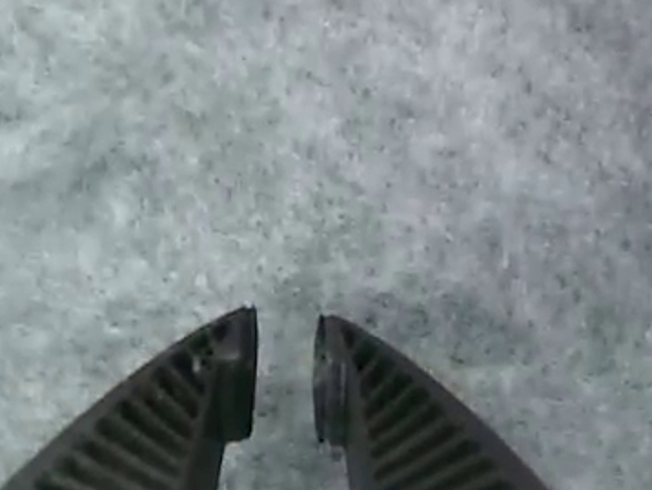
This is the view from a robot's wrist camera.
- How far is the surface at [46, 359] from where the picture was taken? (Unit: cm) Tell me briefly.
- Close to 14.4 cm.
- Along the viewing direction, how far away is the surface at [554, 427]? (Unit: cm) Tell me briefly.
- It's 14.9 cm away.
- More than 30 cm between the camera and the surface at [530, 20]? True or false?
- False.
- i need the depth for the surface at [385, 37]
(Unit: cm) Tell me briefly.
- Maybe 15.2 cm.
